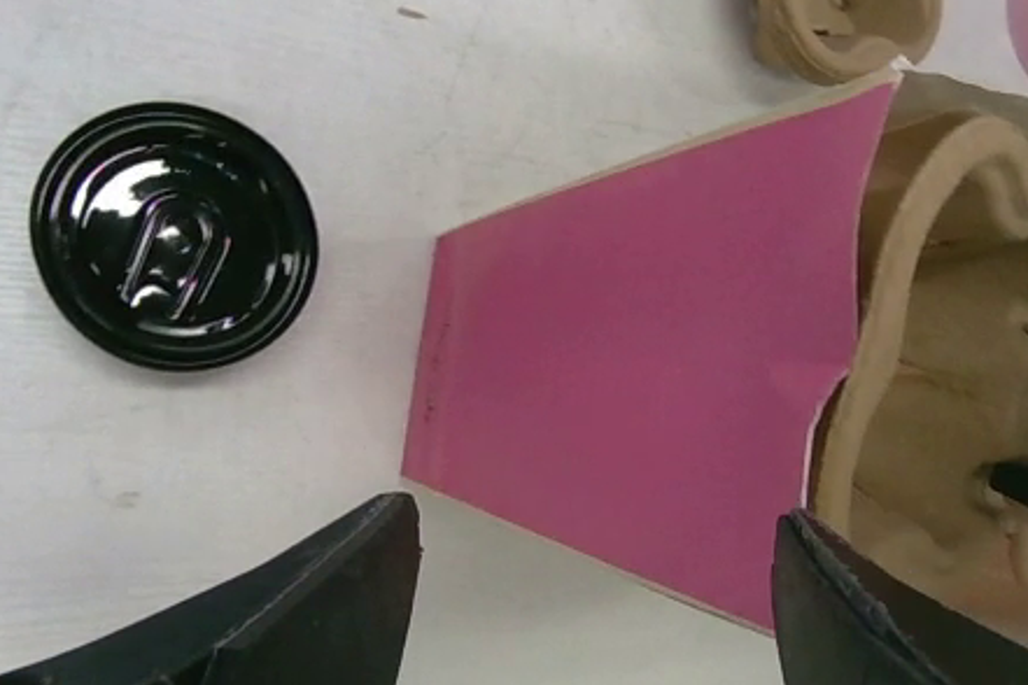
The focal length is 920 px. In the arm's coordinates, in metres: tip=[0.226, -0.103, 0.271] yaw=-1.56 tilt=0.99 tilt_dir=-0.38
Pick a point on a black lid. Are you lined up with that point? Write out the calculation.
Black lid: at (173, 229)
Where the gripper would land, going straight down: (301, 454)
Gap right in the picture ≈ -0.050 m
Gap up in the picture ≈ 0.081 m
Picture right, in the arm's axes = (cos(yaw), sin(yaw)) = (cos(-1.56), sin(-1.56)) = (0.011, -1.000)
Picture up, in the arm's axes = (-sin(yaw), cos(yaw)) = (1.000, 0.011)
Move = gap right · picture right + gap up · picture up = -0.050 · (0.011, -1.000) + 0.081 · (1.000, 0.011) = (0.080, 0.051) m
Target = tip + move = (0.226, -0.103) + (0.080, 0.051) = (0.306, -0.052) m
Length of the move = √(0.080² + 0.051²) = 0.095 m
Lined up (within 0.02 m)? 0.095 ≥ 0.02, so no
